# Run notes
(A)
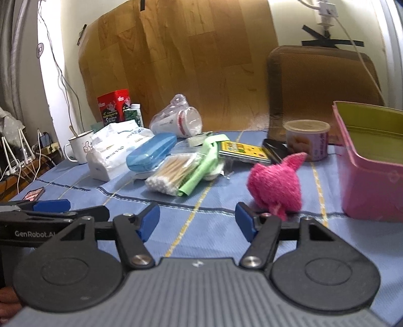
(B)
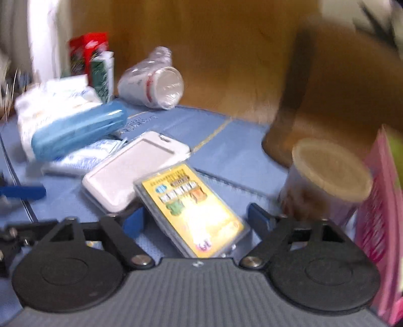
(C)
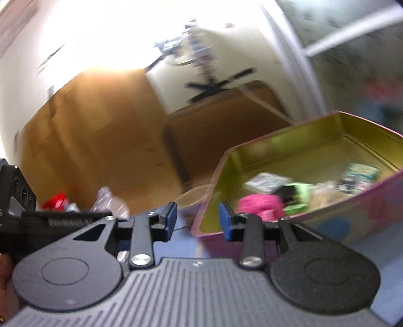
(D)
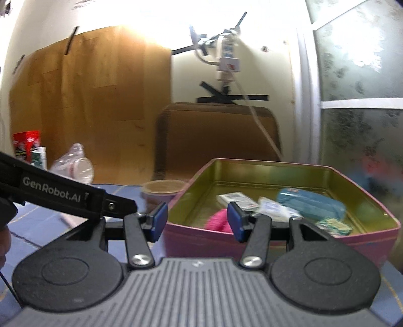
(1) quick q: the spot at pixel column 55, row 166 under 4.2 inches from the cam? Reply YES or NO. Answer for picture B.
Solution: NO
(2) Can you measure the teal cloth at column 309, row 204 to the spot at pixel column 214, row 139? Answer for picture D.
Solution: About 12.6 inches apart.
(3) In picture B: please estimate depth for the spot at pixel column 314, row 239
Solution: The depth is 2.6 inches.
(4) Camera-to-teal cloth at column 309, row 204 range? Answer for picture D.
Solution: It's 11.7 inches away.
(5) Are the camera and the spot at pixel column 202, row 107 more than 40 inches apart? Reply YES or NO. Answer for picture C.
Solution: NO
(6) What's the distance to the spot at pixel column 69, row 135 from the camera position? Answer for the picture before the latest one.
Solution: Around 23.3 inches.
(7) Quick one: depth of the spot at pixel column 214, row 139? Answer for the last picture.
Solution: Approximately 21.1 inches.
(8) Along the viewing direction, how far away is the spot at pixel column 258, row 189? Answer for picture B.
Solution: Its depth is about 7.5 inches.
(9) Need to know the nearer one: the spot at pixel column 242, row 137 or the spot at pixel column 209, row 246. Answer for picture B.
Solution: The spot at pixel column 209, row 246 is nearer the lens.
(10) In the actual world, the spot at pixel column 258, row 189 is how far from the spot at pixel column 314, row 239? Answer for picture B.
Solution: Close to 5.0 inches.
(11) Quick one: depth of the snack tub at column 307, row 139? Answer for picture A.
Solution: It's roughly 10.5 inches from the lens.
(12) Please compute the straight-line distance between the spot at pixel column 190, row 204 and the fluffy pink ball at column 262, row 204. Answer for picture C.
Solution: Estimated: 5.8 inches.
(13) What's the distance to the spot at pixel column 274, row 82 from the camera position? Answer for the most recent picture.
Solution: Looks like 21.9 inches.
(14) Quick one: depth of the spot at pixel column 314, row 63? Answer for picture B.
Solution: I'd say 10.1 inches.
